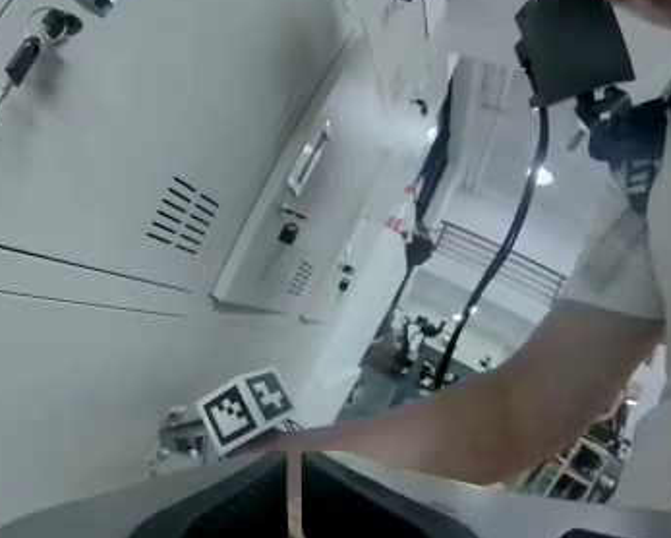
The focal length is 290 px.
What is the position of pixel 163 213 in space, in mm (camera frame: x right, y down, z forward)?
(-152, -54, 235)

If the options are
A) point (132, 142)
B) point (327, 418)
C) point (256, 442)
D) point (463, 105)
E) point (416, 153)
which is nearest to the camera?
point (132, 142)

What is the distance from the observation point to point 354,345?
3.524 feet

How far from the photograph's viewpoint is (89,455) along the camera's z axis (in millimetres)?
221

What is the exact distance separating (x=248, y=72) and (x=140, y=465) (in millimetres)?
518

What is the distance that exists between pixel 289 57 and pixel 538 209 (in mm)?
6911

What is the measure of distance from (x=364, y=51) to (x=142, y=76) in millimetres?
369

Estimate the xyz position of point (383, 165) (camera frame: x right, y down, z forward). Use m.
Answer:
(0.115, -0.241, 0.681)

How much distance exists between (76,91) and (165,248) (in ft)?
0.505

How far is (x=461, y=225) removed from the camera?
19.963 feet

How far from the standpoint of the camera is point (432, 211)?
18.643ft

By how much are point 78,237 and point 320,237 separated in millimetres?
393

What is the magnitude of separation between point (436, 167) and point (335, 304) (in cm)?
517.0

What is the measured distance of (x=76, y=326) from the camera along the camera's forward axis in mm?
184

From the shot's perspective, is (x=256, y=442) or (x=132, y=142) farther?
(x=256, y=442)

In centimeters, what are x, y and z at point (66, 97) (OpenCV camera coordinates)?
(-16.4, -11.8, 12.9)

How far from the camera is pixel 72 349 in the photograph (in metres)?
0.185

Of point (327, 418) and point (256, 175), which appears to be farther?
point (327, 418)

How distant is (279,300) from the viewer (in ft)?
1.599

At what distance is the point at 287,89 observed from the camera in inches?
12.39

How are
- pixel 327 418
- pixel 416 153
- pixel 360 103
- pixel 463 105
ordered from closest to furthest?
1. pixel 360 103
2. pixel 416 153
3. pixel 327 418
4. pixel 463 105

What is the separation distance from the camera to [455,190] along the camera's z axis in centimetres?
624.5
